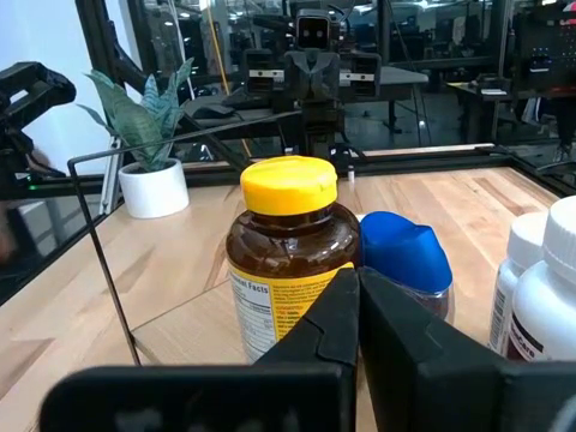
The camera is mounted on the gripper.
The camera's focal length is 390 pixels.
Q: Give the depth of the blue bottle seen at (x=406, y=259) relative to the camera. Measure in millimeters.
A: 197 millimeters.
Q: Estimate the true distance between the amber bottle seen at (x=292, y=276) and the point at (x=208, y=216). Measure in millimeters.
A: 472 millimeters.
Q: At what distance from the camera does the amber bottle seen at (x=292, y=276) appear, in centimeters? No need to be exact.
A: 17 centimeters.
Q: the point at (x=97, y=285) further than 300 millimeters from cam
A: Yes.
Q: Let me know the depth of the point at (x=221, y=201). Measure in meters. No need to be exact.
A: 0.68 meters.
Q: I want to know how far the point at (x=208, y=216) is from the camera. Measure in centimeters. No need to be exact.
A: 62 centimeters.
